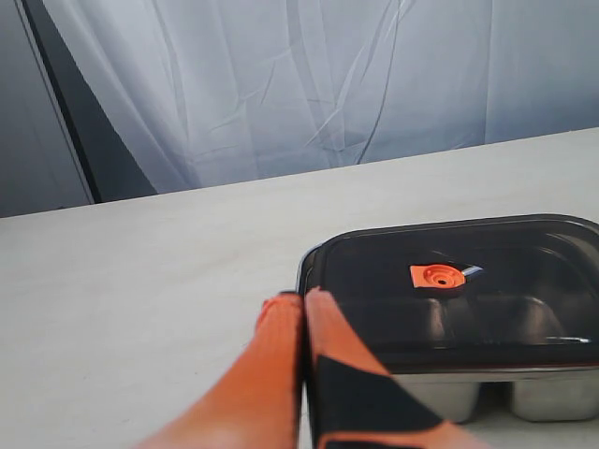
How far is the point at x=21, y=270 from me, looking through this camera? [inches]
21.6
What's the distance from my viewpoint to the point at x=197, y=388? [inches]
14.3
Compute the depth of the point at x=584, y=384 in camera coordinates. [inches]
10.8
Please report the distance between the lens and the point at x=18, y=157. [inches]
40.6
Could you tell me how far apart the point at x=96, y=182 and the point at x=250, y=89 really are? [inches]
21.7
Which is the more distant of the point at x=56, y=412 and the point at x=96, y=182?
point at x=96, y=182
